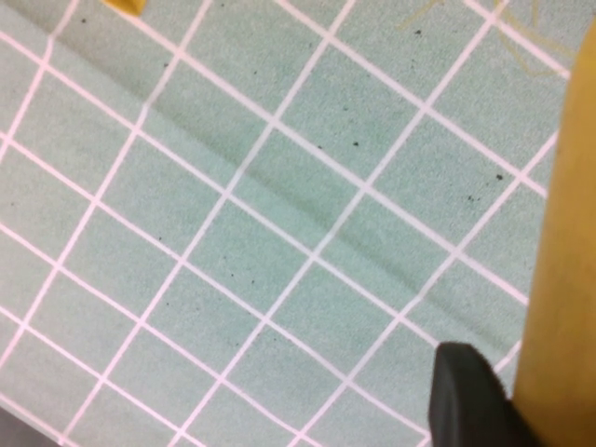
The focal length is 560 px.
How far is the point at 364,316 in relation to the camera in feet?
0.84

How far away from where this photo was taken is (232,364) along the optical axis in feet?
0.90

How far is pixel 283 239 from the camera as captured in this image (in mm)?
252

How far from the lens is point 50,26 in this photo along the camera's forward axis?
0.792ft

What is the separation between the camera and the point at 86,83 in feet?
0.81

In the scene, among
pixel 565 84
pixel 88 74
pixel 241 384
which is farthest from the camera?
pixel 241 384

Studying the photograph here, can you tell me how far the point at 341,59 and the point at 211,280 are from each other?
4.49 inches

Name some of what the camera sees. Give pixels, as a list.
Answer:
- brush handle [564, 278]

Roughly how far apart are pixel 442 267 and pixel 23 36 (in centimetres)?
20.6

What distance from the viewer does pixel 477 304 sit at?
247 millimetres

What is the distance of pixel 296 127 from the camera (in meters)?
0.24

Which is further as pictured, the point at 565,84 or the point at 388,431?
the point at 388,431

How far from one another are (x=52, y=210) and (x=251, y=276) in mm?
98

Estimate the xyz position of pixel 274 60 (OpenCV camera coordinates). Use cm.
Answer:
(-0.9, -7.2, 23.1)

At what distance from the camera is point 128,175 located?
0.26 m

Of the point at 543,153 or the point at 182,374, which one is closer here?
the point at 543,153

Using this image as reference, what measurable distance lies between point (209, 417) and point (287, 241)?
4.01 inches

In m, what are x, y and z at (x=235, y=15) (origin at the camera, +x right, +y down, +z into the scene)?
(-0.024, -0.089, 0.229)
